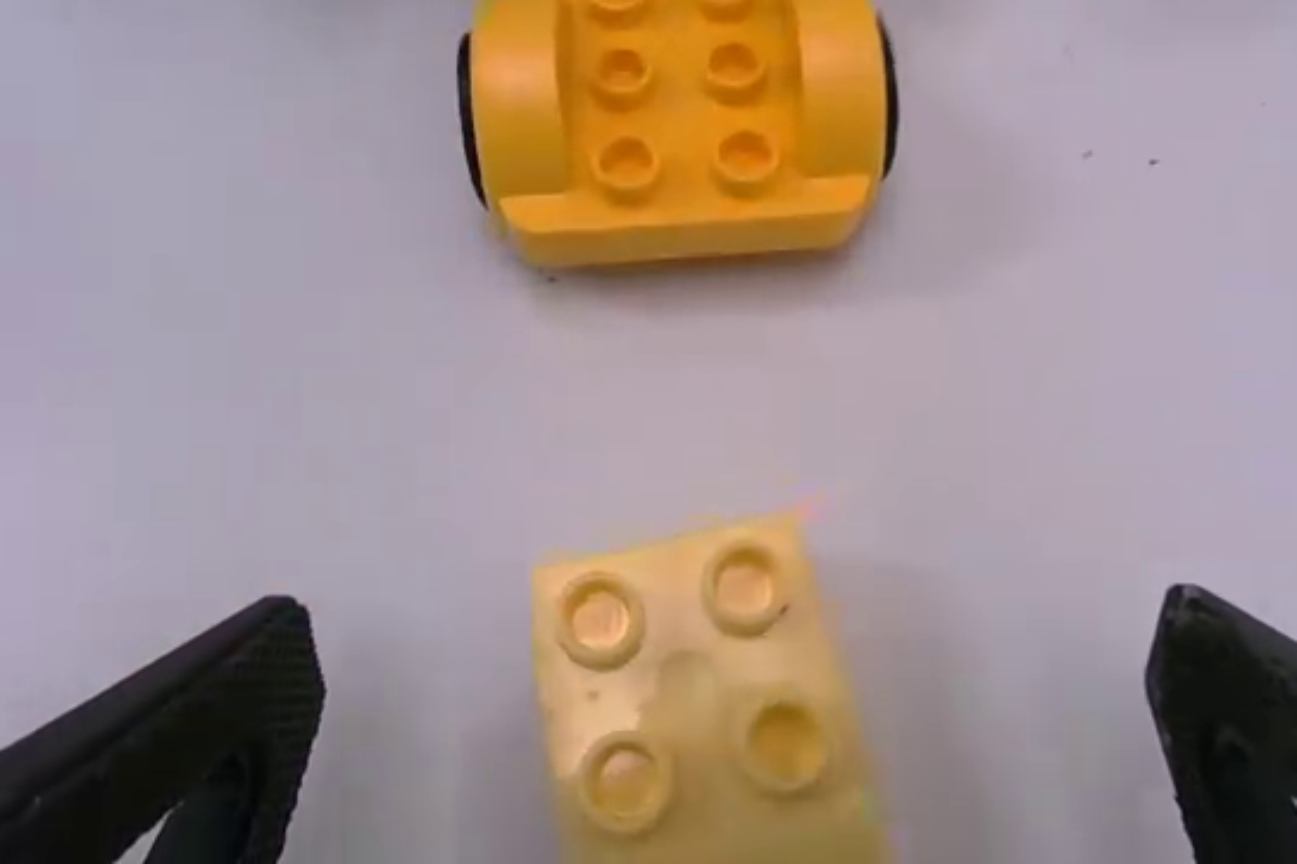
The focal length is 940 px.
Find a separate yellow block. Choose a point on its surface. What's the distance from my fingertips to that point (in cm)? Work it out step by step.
Where the fingertips would meet: pixel (730, 645), depth: about 9.5 cm
Separate yellow block: pixel (698, 703), depth: about 9.5 cm
Ahead = object depth - fingertip depth = 9.5 - 9.5 = 0.0 cm
Right of the fingertips: about -0.3 cm
Down from the fingertips: about 0.6 cm
Distance = sqrt(ahead^2 + right^2 + down^2) = sqrt(0.0^2 + (-0.3)^2 + 0.6^2) = 0.7 cm
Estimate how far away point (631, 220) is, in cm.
12.4
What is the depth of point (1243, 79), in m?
0.164
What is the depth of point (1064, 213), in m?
0.150
